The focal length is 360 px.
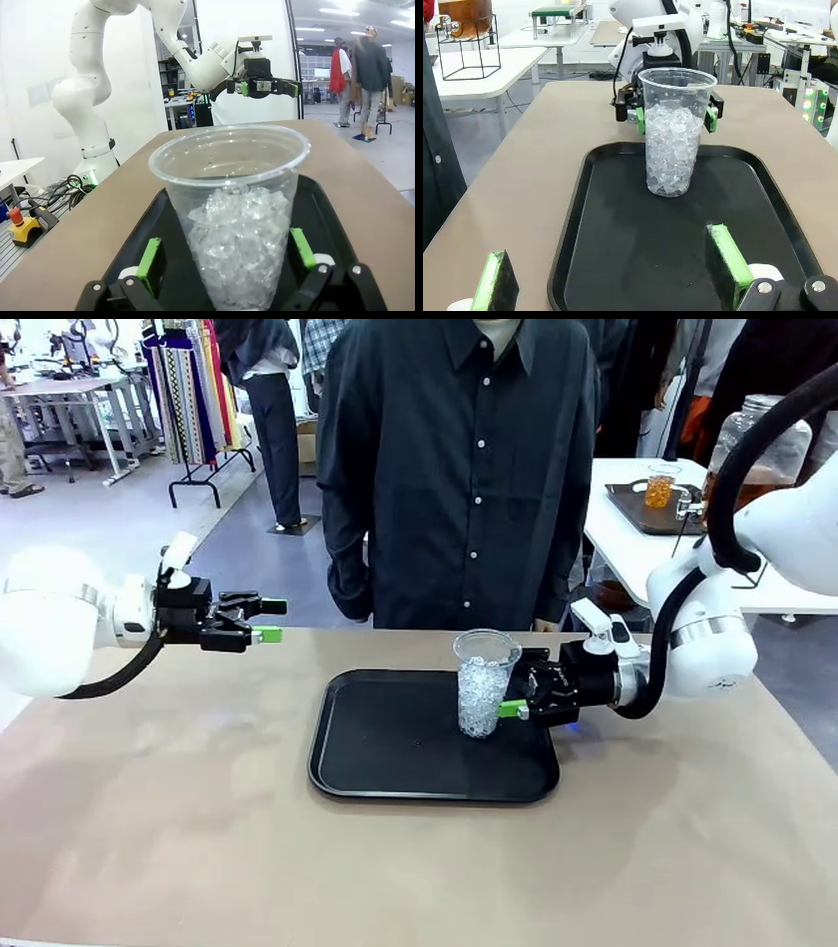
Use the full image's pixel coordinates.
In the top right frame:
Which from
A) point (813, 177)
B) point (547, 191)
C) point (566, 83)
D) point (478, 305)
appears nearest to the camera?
point (478, 305)

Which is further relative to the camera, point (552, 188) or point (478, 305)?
point (552, 188)

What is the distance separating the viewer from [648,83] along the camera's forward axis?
15.31 inches

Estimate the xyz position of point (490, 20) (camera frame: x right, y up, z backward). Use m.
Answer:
(-0.407, 0.396, -0.954)

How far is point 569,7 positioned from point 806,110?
1.928 meters

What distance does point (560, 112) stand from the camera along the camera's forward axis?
27.51 inches

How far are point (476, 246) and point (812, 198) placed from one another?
1.424 ft

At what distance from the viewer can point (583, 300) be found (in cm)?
31.0

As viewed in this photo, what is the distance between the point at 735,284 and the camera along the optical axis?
0.106 meters

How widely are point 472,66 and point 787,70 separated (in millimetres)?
2210

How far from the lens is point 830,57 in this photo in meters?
2.583

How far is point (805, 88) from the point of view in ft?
7.970

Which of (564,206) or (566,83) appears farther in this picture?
(566,83)

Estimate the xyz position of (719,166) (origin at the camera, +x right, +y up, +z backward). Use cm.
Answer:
(13.3, -1.6, -52.9)

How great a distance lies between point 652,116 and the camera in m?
0.411

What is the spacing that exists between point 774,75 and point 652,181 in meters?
2.403

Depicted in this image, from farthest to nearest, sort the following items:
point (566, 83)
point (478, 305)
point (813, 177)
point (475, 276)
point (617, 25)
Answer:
point (617, 25) → point (566, 83) → point (813, 177) → point (475, 276) → point (478, 305)

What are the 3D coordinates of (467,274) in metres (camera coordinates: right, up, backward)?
(-0.161, -0.123, -0.325)

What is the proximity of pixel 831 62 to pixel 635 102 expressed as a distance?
2.725 meters

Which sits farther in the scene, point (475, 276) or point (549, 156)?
point (549, 156)

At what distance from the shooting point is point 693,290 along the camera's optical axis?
0.323m

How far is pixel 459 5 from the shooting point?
0.848 meters

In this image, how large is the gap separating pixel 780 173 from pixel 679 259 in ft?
0.810
